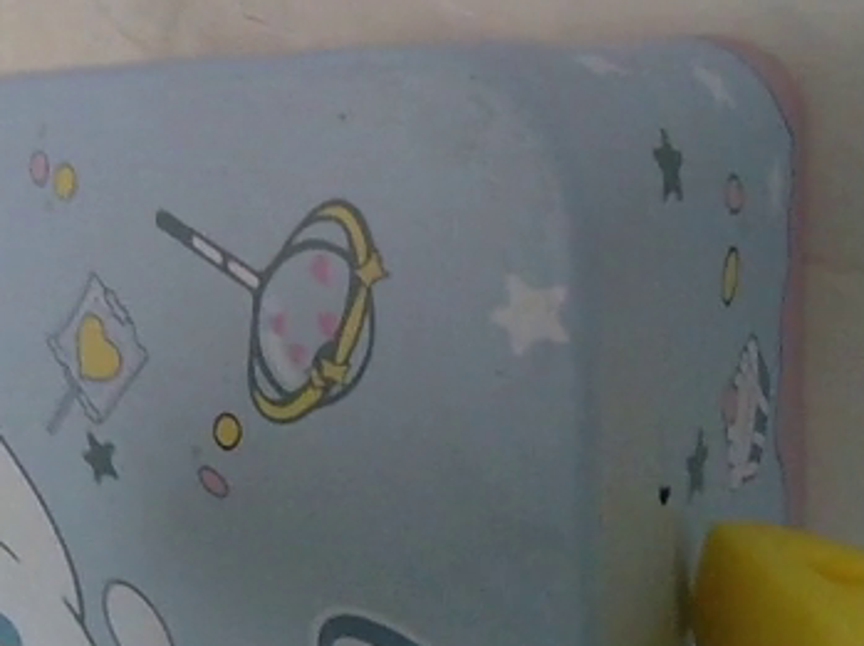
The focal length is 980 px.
Q: In this camera frame, is the pale blue cartoon-printed tin at (330, 394) above or below where the gripper is pointing, i.e. should it move up or down?
A) up B) down
A: A) up
Q: How far away does the pale blue cartoon-printed tin at (330, 394) sit from the point where this was shot?
A) 1.9 cm B) 8.4 cm C) 4.0 cm D) 0.9 cm
A: B) 8.4 cm
